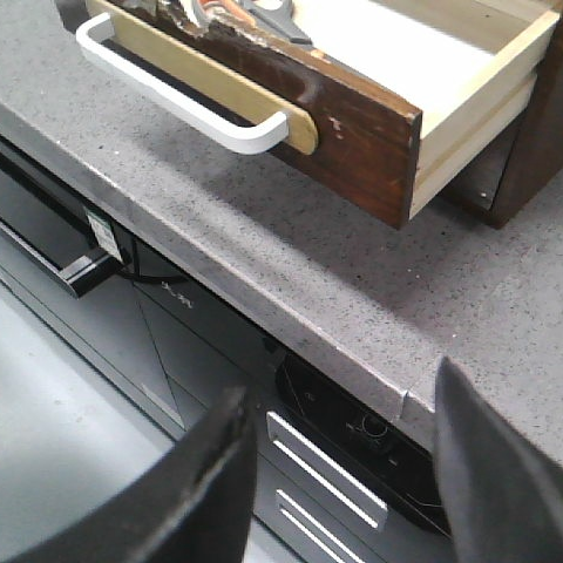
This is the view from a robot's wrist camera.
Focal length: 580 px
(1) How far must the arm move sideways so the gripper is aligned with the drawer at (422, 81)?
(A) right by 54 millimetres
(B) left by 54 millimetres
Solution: A
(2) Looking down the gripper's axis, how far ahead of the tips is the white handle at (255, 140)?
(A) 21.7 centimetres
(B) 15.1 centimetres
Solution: A
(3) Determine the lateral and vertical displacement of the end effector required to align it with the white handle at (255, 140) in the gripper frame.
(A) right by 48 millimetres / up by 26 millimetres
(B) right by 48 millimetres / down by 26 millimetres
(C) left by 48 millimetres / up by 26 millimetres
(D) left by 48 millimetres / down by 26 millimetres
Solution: C
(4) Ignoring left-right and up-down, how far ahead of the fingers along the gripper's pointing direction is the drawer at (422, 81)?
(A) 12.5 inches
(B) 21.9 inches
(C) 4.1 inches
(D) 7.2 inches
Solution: A
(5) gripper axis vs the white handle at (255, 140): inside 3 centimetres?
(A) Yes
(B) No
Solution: B
